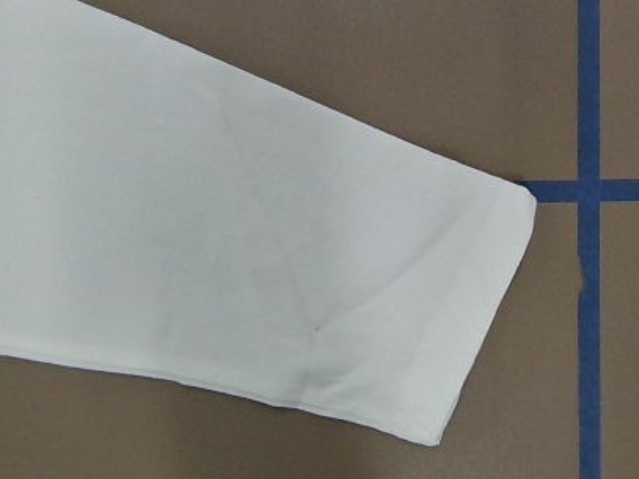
The cuff near (479, 305) and the surface at (14, 63) are 23.9 cm apart.
In camera coordinates, the cuff near (479, 305) has a depth of 32.3 cm.
In camera coordinates, the surface at (14, 193) has a depth of 34.8 cm.
distance from the surface at (104, 142) to the surface at (360, 338) is roughly 14.7 cm
